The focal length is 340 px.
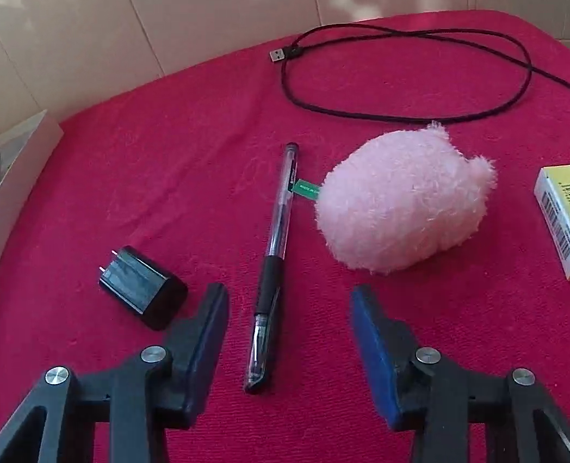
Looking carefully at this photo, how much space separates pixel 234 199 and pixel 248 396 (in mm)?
116

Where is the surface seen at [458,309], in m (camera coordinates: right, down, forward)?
(0.075, 0.035, 0.129)

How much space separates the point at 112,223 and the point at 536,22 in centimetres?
58.1

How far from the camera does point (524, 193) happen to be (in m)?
0.15

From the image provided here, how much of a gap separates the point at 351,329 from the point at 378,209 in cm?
5.3

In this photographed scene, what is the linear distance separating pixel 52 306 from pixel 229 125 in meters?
0.19

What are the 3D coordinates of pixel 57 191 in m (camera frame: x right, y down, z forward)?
(-0.223, -0.036, 0.274)

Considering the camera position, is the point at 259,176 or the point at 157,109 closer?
the point at 259,176

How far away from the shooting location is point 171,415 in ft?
0.21

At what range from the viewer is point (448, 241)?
0.13 m

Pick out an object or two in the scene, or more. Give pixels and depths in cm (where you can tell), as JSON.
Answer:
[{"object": "black grip", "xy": [270, 286], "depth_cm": 15.3}, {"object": "black USB cable", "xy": [409, 119]}, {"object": "pink plush", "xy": [402, 199], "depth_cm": 12.2}, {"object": "black charger plug", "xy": [143, 286], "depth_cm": 15.8}]

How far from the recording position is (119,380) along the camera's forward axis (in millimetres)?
66

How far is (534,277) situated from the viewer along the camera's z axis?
124mm

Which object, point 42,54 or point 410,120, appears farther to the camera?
point 42,54

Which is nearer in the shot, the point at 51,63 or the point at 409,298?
the point at 409,298

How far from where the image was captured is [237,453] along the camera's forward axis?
0.12m

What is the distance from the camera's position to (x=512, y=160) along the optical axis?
16.5 centimetres

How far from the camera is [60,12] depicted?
26.7 cm
